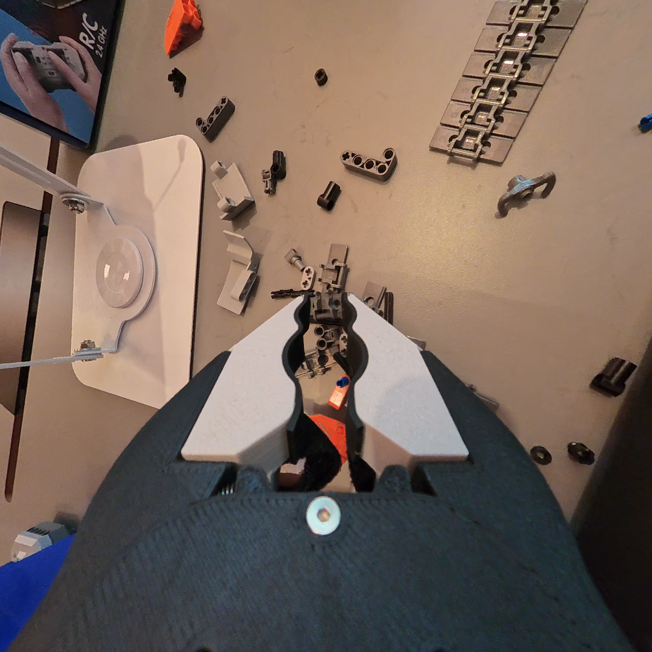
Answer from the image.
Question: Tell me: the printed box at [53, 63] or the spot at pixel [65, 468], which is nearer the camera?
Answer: the printed box at [53, 63]

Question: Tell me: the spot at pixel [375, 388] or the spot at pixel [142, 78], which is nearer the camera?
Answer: the spot at pixel [375, 388]

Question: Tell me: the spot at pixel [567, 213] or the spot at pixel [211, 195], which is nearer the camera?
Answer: the spot at pixel [567, 213]

